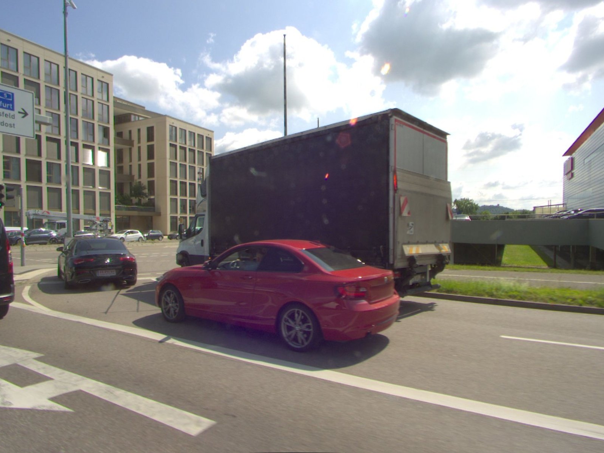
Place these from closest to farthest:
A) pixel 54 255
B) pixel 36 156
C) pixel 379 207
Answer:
1. pixel 379 207
2. pixel 54 255
3. pixel 36 156

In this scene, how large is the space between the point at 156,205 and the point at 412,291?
74.6 metres

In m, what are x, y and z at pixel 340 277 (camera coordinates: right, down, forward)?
(0.48, 0.62, 4.71)

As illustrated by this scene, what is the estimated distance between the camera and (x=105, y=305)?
25.1 ft

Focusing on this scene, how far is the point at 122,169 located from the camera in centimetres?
7658

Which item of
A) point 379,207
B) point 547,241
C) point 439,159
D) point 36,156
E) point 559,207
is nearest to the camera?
point 379,207

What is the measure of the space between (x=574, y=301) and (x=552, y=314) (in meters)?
0.87

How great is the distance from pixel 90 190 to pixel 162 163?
1749cm

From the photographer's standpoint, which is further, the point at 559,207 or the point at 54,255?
the point at 559,207

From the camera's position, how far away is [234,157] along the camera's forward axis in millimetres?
10282

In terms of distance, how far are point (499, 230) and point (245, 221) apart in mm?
16436

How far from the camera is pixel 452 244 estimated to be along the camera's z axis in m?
8.45

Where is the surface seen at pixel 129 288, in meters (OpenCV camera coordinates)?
(-4.74, 1.64, 10.07)

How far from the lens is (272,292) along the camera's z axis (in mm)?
5101

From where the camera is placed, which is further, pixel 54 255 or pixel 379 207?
pixel 54 255

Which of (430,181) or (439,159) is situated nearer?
(430,181)

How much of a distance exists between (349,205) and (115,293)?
6.18 meters

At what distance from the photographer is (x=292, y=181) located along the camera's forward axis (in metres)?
8.69

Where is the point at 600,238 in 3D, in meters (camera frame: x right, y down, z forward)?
(13.35, 0.54, 16.87)

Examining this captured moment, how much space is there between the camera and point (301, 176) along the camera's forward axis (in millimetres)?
8518

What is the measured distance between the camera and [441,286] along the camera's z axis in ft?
27.6

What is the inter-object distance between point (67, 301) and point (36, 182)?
2154 inches

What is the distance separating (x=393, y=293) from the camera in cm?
510
